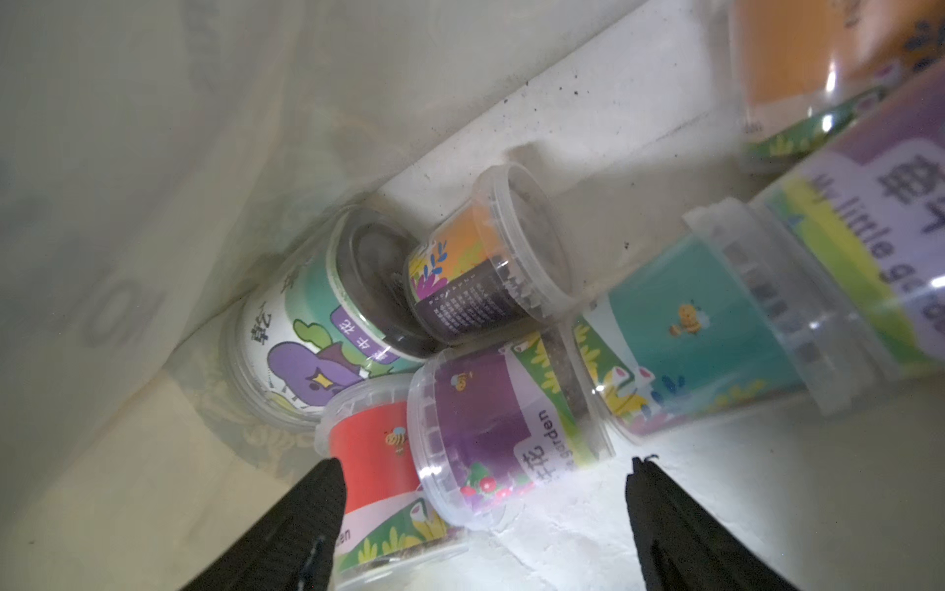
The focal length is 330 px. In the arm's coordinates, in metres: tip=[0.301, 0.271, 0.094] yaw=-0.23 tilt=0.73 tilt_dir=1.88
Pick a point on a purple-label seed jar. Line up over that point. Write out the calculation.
Purple-label seed jar: at (490, 424)
Spot straight below the gripper: (507, 459)
Offset right in the picture ≈ -0.005 m
Offset up in the picture ≈ 0.010 m
Picture right, in the arm's axes = (cos(yaw), sin(yaw)) = (cos(-0.23), sin(-0.23)) = (0.974, -0.228)
Picture up, in the arm's axes = (-sin(yaw), cos(yaw)) = (0.228, 0.974)
Move = offset right × picture right + offset up × picture up = -0.005 × (0.974, -0.228) + 0.010 × (0.228, 0.974) = (-0.003, 0.011) m
Goal = tip + move = (0.301, 0.271) + (-0.003, 0.011) = (0.298, 0.282) m
Distance to move = √((-0.003)² + 0.011²) = 0.011 m
Lined up before moving (within 0.02 m)? 0.011 < 0.02, so yes
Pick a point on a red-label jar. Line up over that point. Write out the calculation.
Red-label jar: at (373, 450)
Spot straight below the gripper: (507, 459)
Offset right in the picture ≈ -0.052 m
Offset up in the picture ≈ -0.003 m
Picture right, in the arm's axes = (cos(yaw), sin(yaw)) = (cos(-0.23), sin(-0.23)) = (0.974, -0.228)
Picture up, in the arm's axes = (-sin(yaw), cos(yaw)) = (0.228, 0.974)
Move = offset right × picture right + offset up × picture up = -0.052 × (0.974, -0.228) + (-0.003) × (0.228, 0.974) = (-0.051, 0.009) m
Goal = tip + move = (0.301, 0.271) + (-0.051, 0.009) = (0.250, 0.280) m
Distance to move = √((-0.051)² + 0.009²) = 0.052 m
Lined up before moving (within 0.02 m)? 0.052 ≥ 0.02, so no
